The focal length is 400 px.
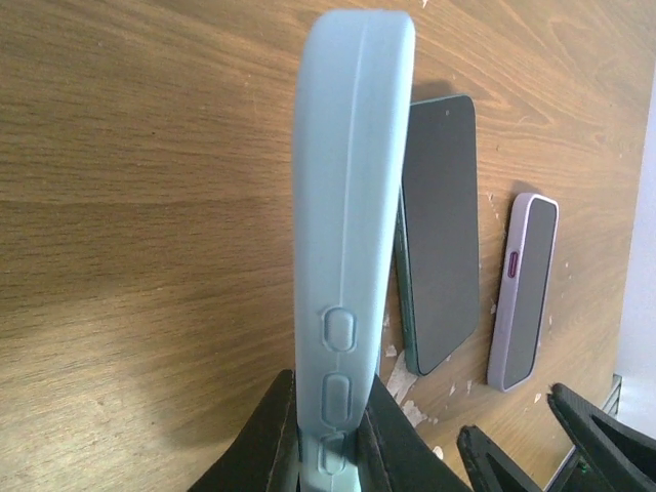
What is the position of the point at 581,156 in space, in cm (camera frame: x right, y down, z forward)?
(25.7, -9.5, 40.1)

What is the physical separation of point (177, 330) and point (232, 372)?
0.092ft

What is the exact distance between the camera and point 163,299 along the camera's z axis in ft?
0.403

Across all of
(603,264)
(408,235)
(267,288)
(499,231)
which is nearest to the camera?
(267,288)

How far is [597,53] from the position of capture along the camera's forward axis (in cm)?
39.5

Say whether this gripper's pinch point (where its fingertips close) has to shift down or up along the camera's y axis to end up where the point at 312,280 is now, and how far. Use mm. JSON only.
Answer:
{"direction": "up", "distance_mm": 31}

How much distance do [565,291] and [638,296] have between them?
1.270ft

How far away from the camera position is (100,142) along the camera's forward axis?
0.346 feet

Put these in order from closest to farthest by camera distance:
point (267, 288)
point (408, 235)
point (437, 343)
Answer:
point (267, 288)
point (408, 235)
point (437, 343)

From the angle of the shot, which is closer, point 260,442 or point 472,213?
point 260,442

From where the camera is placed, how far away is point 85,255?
4.19 inches

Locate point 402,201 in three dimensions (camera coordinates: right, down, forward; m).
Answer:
(0.035, -0.023, 0.188)

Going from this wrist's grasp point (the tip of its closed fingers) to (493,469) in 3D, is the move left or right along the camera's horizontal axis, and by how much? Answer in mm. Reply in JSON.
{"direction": "right", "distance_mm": 77}

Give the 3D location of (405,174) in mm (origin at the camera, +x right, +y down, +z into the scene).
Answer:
(36, -35, 185)

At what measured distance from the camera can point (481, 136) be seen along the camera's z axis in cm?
25.0

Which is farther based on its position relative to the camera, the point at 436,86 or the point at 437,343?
the point at 437,343

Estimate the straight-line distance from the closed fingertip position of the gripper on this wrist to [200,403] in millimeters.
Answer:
62

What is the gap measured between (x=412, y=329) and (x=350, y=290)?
0.171m

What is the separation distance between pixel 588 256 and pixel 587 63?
21.6 centimetres

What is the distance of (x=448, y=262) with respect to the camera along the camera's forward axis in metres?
0.225

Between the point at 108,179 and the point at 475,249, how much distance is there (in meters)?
0.205

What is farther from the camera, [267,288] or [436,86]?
[436,86]

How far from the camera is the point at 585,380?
54.5 cm

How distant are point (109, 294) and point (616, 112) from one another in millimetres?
576

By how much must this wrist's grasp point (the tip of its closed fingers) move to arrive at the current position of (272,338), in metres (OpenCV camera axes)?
(-0.022, 0.000, 0.059)

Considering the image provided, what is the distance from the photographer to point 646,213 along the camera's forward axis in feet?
2.151

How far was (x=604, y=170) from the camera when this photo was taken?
473 millimetres
